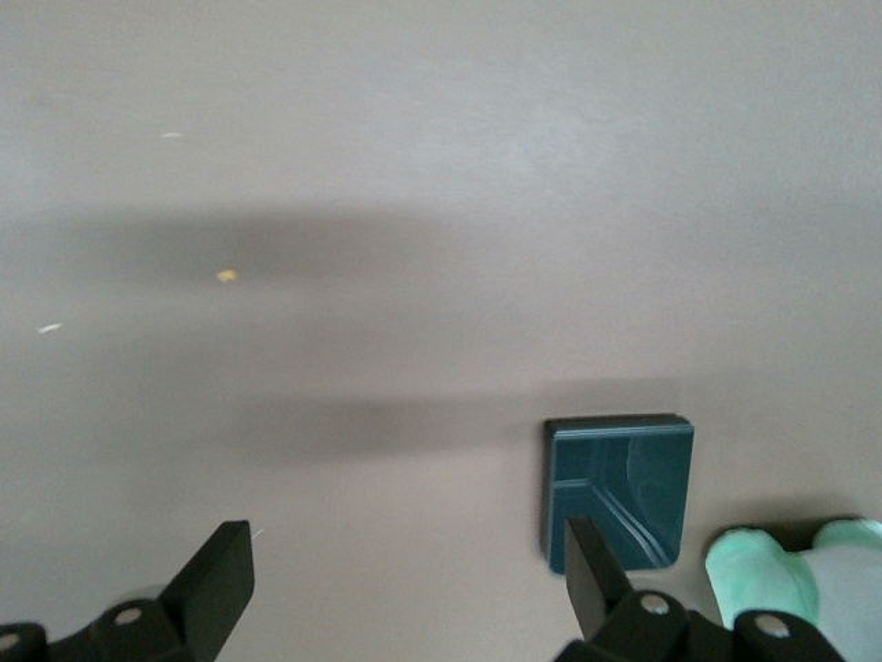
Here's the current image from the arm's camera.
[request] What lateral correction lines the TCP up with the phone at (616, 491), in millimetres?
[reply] 99 millimetres to the right
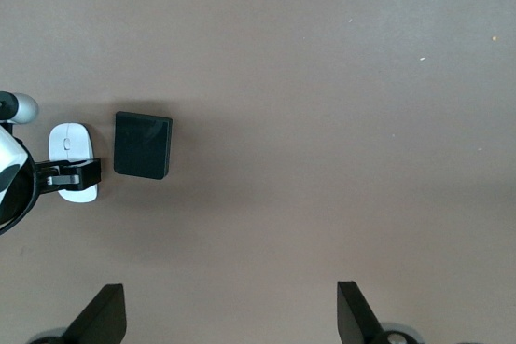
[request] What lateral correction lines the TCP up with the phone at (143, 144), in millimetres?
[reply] 131 millimetres to the left
